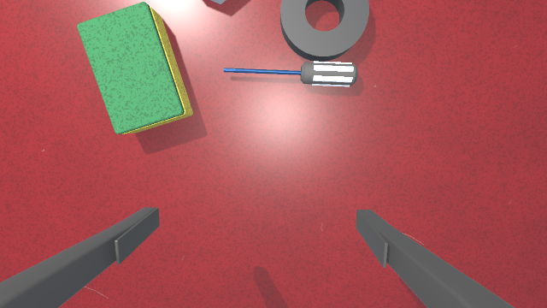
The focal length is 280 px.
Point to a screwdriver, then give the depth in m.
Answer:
(315,73), 0.230 m

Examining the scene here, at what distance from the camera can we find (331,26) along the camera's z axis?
243mm

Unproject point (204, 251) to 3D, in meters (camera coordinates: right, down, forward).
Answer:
(-0.067, 0.095, 0.268)

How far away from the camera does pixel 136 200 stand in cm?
26.4

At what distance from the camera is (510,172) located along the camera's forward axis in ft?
0.83

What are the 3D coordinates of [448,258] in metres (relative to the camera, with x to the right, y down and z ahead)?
(0.167, 0.100, 0.264)

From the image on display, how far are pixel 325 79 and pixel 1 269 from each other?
1.189ft

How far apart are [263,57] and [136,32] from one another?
104 mm

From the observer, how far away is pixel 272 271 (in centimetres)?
26.9

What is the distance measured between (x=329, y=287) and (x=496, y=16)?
28.7cm

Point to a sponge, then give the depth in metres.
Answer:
[135, 68], 0.221 metres

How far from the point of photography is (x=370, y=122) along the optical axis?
25.1 centimetres

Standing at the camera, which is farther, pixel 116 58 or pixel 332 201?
pixel 332 201

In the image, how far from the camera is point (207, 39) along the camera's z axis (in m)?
0.25

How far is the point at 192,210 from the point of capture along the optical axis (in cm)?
26.4

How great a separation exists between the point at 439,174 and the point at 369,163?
0.215ft

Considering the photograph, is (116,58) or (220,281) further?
(220,281)

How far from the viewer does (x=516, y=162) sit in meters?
0.25
